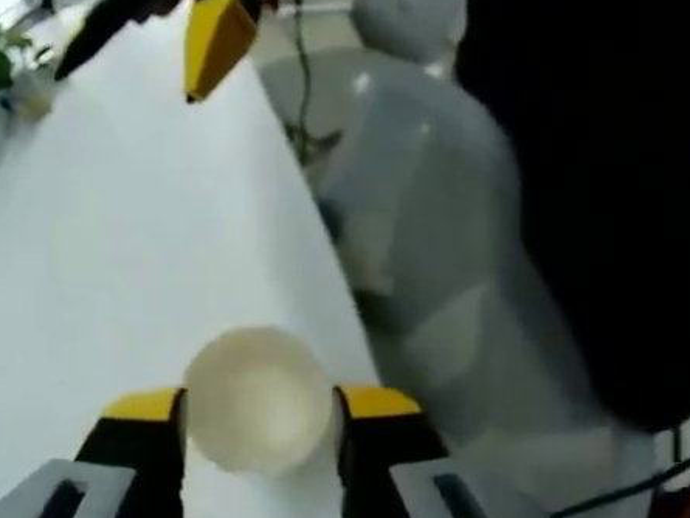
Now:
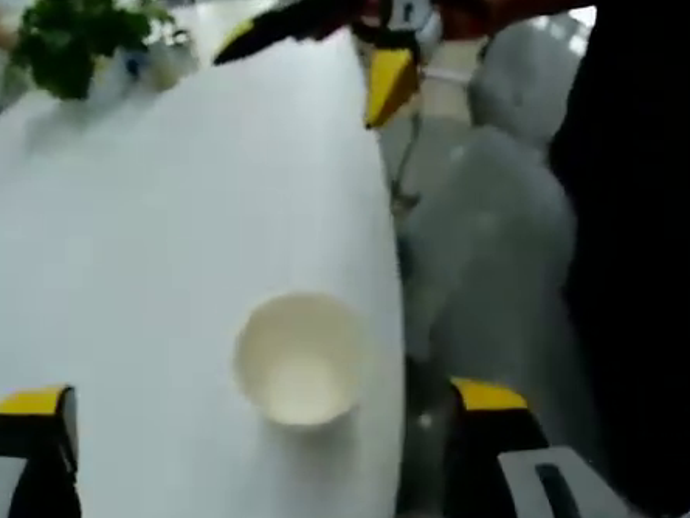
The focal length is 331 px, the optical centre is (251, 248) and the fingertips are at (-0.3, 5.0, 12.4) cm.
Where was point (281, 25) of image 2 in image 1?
[115, 13]
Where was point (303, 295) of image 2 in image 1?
[241, 327]
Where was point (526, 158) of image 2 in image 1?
[436, 83]
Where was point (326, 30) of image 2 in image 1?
[172, 0]
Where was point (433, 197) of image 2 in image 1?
[351, 134]
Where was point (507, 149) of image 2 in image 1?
[413, 78]
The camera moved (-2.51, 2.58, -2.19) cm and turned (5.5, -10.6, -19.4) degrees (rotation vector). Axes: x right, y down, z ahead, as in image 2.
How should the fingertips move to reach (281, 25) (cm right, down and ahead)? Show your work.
Match in image 1: (115, 13)
Lens distortion: too large to triangulate
Depth ~ 21.7 cm
Right of the camera ~ 2.4 cm
Down from the camera ~ -17.6 cm
Offset = (right, down, depth) - fingertips = (2.4, -17.6, 21.7) - (-0.3, 5.0, 12.4) = (2.7, -22.6, 9.3) cm
Between the fingers? no
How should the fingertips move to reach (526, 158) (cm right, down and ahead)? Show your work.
Match in image 1: (436, 83)
Lens distortion: too large to triangulate
Depth ~ 18.6 cm
Right of the camera ~ 21.7 cm
Down from the camera ~ -7.1 cm
Offset = (right, down, depth) - fingertips = (21.7, -7.1, 18.6) - (-0.3, 5.0, 12.4) = (22.0, -12.1, 6.2) cm
Between the fingers? no
